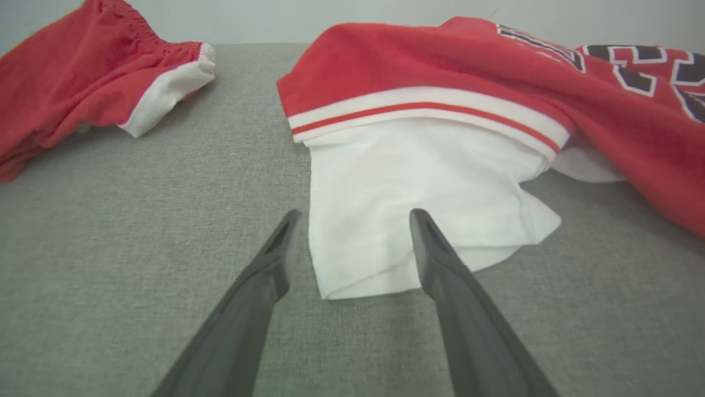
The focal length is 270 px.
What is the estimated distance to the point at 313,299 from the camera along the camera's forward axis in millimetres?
123

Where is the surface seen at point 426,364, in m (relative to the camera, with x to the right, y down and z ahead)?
(0.031, 0.064, 0.109)

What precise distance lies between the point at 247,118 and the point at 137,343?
0.158 m

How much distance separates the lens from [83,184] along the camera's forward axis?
0.164 metres

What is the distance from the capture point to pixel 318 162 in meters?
0.166

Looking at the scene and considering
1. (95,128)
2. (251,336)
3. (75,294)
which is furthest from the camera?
(95,128)

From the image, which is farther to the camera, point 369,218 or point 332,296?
point 369,218

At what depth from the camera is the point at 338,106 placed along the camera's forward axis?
0.523ft

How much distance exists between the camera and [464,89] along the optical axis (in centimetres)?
14.3

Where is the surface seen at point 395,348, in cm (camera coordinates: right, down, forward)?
(1.9, 5.9, 11.2)

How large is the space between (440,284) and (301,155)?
0.419 feet

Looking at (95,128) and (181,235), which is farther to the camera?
(95,128)

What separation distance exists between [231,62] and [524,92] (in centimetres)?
27.7

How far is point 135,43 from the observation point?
0.196m

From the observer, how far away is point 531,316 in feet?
0.392

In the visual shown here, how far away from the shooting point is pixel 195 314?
119mm

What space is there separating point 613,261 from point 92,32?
14.14 inches
